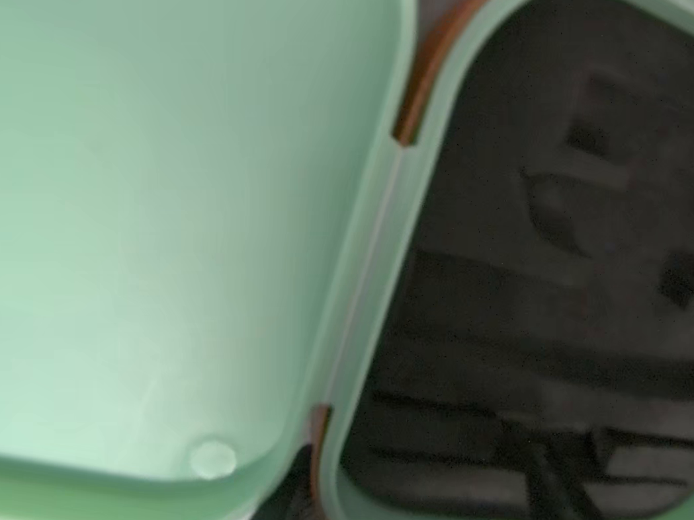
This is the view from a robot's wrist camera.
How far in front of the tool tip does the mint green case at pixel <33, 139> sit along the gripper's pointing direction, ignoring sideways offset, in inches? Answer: 0.2 in.
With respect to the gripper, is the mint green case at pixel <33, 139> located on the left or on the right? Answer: Left.
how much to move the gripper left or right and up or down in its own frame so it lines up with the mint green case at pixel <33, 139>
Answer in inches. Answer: 2.3 in to the left, 2.6 in up.
